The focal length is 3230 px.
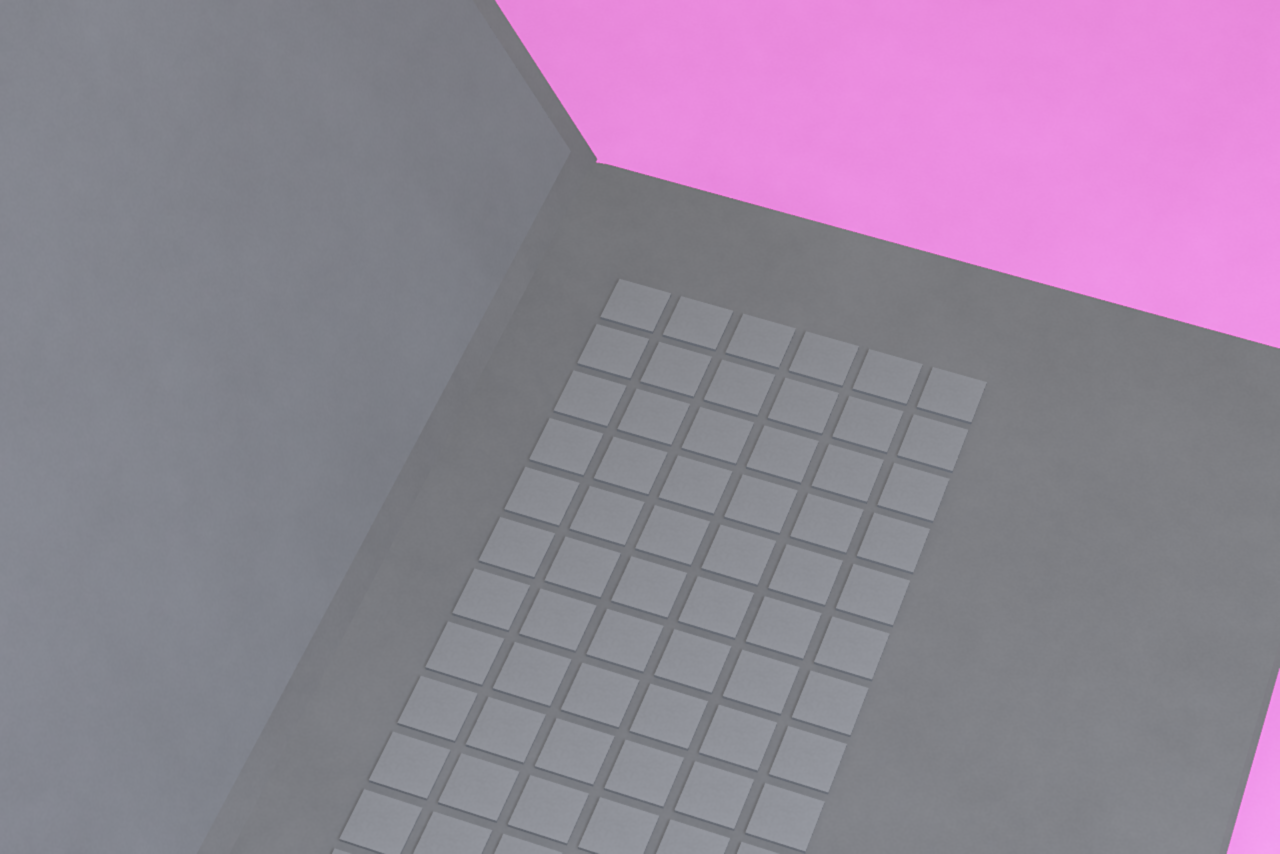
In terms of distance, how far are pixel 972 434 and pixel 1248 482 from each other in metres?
0.08

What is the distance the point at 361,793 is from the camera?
82.2cm

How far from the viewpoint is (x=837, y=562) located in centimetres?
87.3

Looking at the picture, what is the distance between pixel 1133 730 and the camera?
841mm

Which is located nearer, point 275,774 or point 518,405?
point 275,774

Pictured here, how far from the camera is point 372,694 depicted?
84.2cm

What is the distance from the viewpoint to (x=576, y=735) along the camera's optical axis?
834 mm

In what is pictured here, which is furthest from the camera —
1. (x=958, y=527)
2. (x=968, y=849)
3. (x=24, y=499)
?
(x=958, y=527)

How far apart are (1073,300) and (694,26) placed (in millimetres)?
167

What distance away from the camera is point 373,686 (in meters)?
0.84

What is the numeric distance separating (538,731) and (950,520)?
133 millimetres

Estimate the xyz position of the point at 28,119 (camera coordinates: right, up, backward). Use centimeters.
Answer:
(-14.7, 7.4, -77.8)

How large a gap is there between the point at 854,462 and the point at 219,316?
185 millimetres

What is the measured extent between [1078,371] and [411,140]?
200mm

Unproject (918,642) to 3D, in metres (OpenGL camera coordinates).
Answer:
(0.074, -0.057, -0.858)

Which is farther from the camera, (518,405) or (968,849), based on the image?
(518,405)

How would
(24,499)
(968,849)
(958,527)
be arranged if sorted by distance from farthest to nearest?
1. (958,527)
2. (968,849)
3. (24,499)

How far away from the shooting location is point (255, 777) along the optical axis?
2.691 feet

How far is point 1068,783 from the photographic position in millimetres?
830

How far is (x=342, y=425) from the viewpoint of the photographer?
33.94 inches

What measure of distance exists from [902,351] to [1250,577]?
12.0 centimetres

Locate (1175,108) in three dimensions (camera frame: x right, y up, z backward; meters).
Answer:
(0.167, 0.100, -1.010)

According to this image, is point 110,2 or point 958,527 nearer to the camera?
point 110,2
